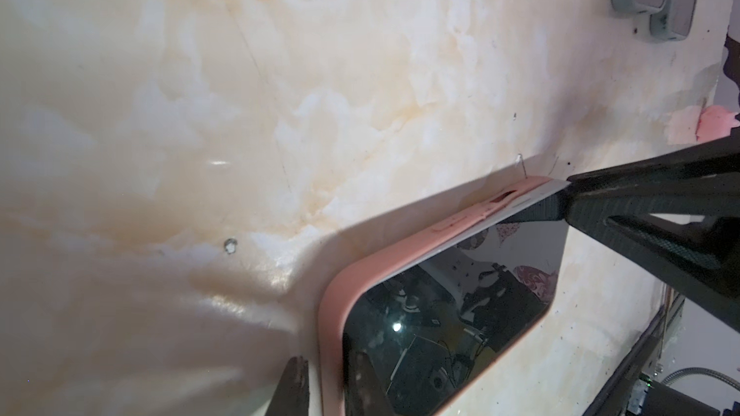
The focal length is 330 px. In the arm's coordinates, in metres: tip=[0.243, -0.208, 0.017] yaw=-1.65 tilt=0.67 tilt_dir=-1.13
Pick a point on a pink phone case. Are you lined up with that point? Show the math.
Pink phone case: pixel (423, 245)
Spot straight below the gripper: (320, 376)
Gap right in the picture ~ 0.042 m
Gap up in the picture ~ 0.029 m
Picture right, in the arm's axes = (cos(yaw), sin(yaw)) = (cos(-1.65), sin(-1.65)) = (-0.079, -0.997)
Picture up, in the arm's axes = (-sin(yaw), cos(yaw)) = (0.997, -0.079)
Move = gap right * picture right + gap up * picture up = 0.042 * (-0.079, -0.997) + 0.029 * (0.997, -0.079) = (0.026, -0.044) m
Goal = tip + move = (0.243, -0.208) + (0.026, -0.044) = (0.269, -0.252) m
Length of the move = sqrt(0.026**2 + (-0.044)**2) = 0.051 m
Lined up (within 0.02 m)? 0.051 >= 0.02, so no
